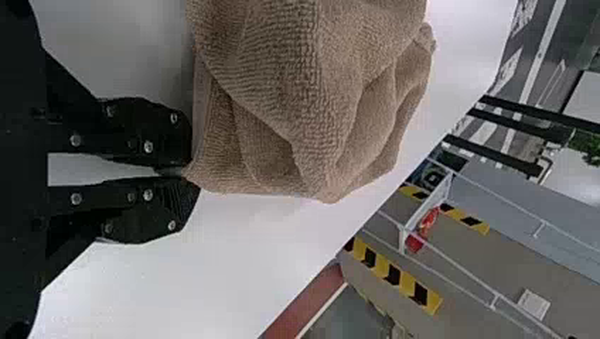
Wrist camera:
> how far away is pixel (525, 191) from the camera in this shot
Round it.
220 centimetres
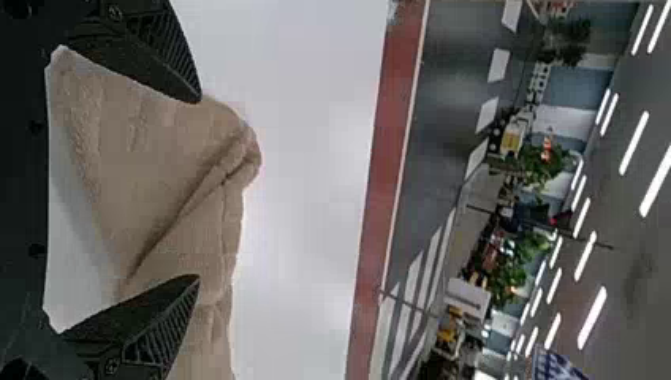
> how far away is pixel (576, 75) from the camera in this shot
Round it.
1133 centimetres
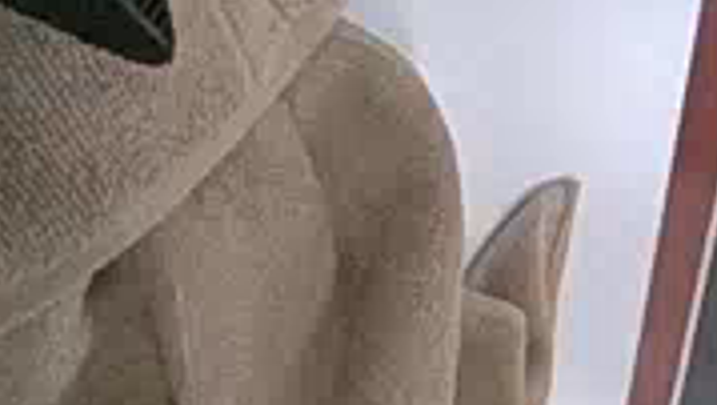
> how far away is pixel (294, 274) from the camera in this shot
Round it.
32 centimetres
